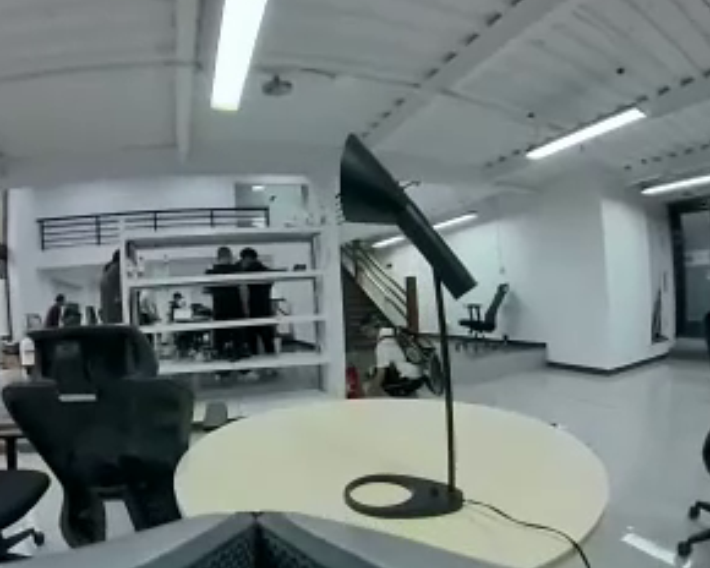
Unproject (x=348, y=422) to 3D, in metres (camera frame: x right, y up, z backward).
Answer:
(-0.009, -0.442, -1.159)

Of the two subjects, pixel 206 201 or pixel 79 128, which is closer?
pixel 79 128

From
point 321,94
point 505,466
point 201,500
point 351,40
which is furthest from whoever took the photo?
point 321,94

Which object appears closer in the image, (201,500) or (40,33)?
(201,500)

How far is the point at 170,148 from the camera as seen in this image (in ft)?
11.54

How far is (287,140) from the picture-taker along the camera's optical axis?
155.45 inches

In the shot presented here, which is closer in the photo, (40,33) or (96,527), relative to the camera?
(96,527)

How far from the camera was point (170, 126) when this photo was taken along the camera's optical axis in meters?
3.10

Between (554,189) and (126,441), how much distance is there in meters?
6.12

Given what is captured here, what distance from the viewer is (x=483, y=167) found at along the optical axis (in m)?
5.25

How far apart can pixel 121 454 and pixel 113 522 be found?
29.0 centimetres

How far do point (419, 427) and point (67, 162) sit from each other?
409.0 cm

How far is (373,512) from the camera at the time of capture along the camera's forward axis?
60.1cm

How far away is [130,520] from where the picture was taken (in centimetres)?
82.8

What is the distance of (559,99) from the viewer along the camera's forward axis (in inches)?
135.49

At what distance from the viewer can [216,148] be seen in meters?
3.76

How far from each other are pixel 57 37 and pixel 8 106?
3.215ft

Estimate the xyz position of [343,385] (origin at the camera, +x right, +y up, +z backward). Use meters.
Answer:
(-0.097, -1.094, -3.969)

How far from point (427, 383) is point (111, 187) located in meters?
6.54

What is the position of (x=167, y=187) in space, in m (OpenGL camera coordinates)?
(-3.575, 1.996, -6.645)

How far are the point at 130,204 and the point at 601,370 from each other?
8288mm

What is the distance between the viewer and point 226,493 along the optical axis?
2.148 feet

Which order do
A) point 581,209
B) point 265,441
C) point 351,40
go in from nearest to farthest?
point 265,441, point 351,40, point 581,209
